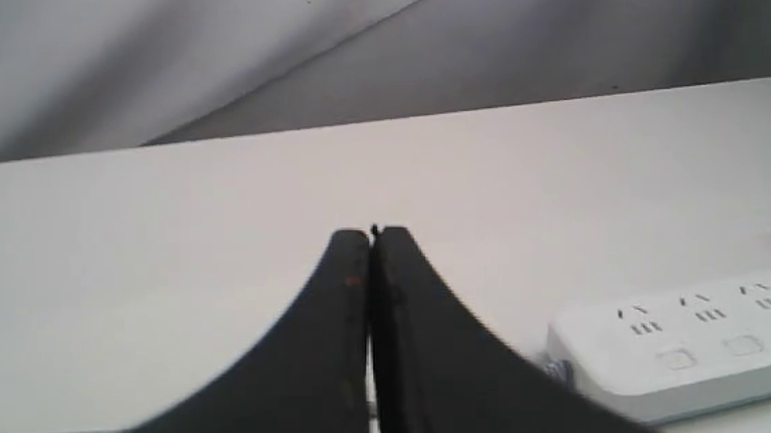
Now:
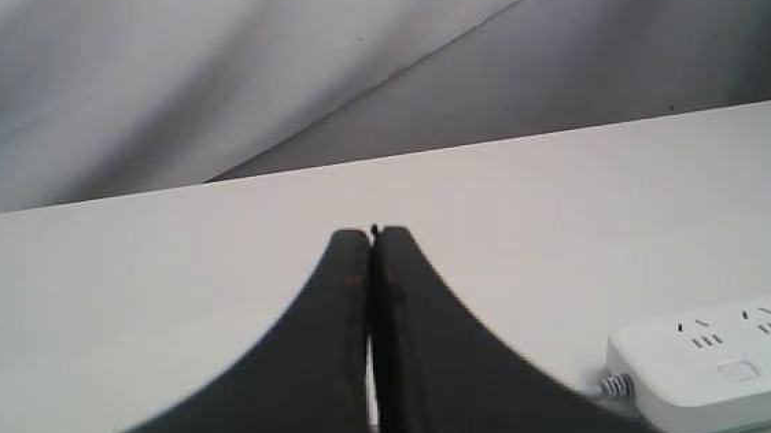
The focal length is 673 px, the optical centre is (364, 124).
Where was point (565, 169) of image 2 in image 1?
[511, 145]
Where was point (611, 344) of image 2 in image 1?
[551, 329]
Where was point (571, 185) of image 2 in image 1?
[516, 162]
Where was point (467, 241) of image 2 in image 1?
[411, 218]
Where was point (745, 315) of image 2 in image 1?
[683, 302]
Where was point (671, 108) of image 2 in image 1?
[613, 86]
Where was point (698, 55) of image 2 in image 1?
[643, 34]
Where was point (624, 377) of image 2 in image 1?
[564, 363]
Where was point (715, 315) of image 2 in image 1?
[654, 302]
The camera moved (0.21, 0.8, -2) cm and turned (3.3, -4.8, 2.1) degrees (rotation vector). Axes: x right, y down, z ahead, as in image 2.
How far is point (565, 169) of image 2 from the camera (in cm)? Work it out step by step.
In image 1: (511, 145)
Lens distortion: small
Without the rotation = (511, 145) rotated by (-3.3, 4.8, -2.1) degrees = (573, 178)
Disparity in y = 178 - 169 = 9 px, too small to triangulate
Depth ≈ 66.4 cm
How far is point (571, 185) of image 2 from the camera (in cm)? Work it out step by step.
In image 1: (516, 162)
Lens distortion: small
Without the rotation = (516, 162) rotated by (-3.3, 4.8, -2.1) degrees = (579, 196)
Disparity in y = 196 - 185 = 11 px
Pixels from centre = 196 - 124 = 72 px
Depth = (focal length * move down - pixels from centre * move ahead) / disparity = (673 * 0.8 - 72 * (-2)) / 11 = (538.4 - (-144)) / 11 = 682.4 / 11 = 62.0 cm
